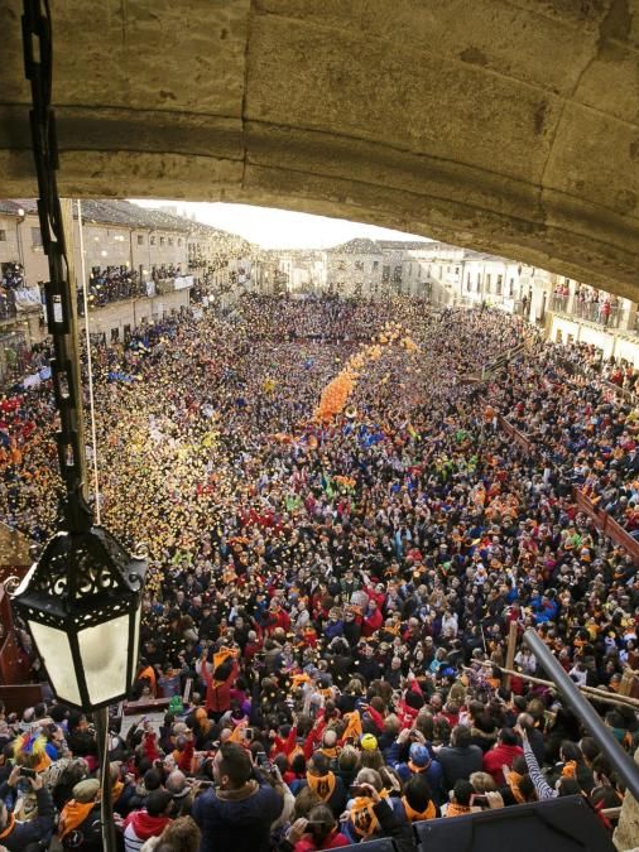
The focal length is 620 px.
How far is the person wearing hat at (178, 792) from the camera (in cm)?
441.4
